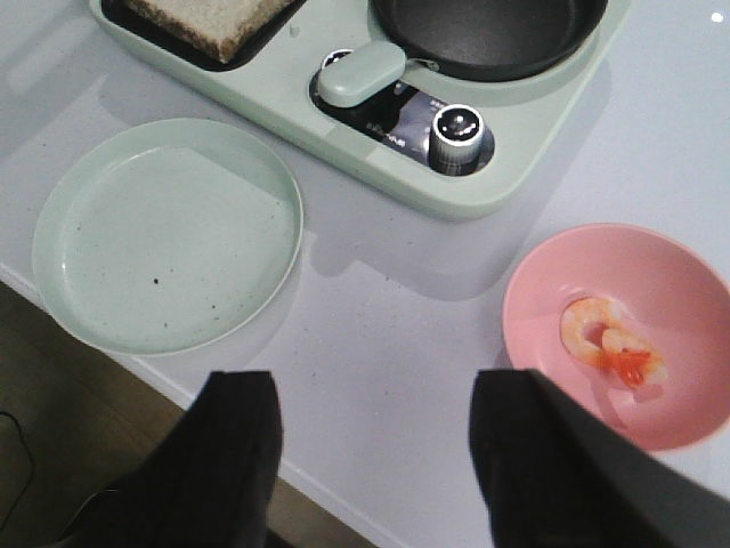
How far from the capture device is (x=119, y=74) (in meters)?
0.477

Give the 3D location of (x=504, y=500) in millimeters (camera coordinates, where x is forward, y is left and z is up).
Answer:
(87, -22, -37)

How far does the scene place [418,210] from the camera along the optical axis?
1.357ft

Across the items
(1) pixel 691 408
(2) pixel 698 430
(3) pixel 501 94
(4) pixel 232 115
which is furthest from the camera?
(4) pixel 232 115

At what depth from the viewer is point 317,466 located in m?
0.342

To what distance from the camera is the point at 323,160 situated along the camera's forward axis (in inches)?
17.02

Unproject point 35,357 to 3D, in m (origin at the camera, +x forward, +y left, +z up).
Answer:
(1.195, 0.686, -0.205)

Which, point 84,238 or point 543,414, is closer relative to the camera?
point 543,414

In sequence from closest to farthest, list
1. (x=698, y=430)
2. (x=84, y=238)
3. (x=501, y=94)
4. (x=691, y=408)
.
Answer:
1. (x=698, y=430)
2. (x=691, y=408)
3. (x=501, y=94)
4. (x=84, y=238)

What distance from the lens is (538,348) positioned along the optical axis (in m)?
0.358

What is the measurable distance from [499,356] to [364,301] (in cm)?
9.6

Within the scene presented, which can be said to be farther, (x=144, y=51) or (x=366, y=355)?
(x=144, y=51)

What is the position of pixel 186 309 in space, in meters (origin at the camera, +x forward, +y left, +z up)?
(0.380, 0.118, -0.033)

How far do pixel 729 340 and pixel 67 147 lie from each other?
1.562 feet

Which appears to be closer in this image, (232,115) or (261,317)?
(261,317)

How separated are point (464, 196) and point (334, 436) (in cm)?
16.9

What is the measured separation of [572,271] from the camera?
356 mm

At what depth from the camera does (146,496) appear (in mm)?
78

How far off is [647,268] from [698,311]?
0.037 metres

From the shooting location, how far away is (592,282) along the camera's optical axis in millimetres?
360

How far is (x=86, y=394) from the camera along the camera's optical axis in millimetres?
1157

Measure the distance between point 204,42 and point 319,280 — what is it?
0.601 ft

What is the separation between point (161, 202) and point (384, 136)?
0.175 meters
